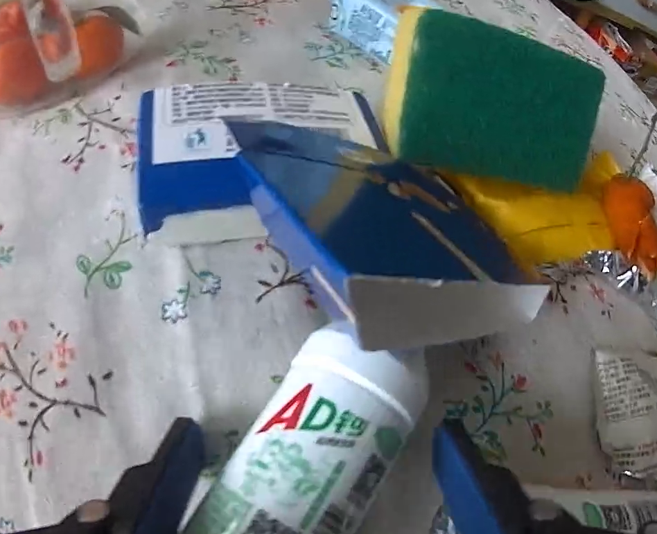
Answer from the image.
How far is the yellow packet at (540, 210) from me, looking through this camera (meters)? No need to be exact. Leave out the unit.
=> 0.17
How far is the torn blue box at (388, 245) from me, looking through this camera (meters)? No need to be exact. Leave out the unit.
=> 0.08
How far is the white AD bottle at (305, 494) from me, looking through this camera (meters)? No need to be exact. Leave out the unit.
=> 0.08
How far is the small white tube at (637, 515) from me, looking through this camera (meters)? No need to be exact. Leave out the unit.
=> 0.09
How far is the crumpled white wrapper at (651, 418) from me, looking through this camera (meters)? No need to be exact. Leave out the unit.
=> 0.13
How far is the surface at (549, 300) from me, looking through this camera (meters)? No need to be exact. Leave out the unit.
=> 0.16
